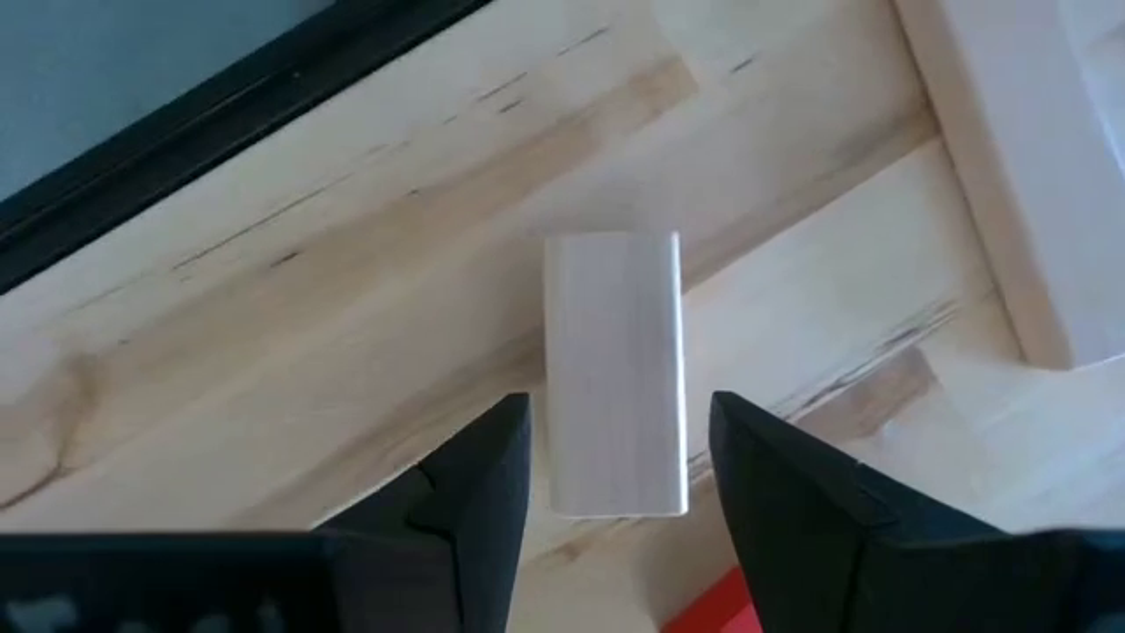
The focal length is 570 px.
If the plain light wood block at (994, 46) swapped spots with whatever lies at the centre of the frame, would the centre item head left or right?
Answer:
right
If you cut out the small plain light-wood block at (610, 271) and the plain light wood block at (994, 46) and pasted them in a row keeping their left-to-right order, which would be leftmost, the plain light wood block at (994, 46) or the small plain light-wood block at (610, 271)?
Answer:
the small plain light-wood block
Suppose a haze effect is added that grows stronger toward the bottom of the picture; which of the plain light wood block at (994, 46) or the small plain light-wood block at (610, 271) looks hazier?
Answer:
the small plain light-wood block
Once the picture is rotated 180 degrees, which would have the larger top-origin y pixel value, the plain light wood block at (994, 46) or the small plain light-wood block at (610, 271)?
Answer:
the plain light wood block
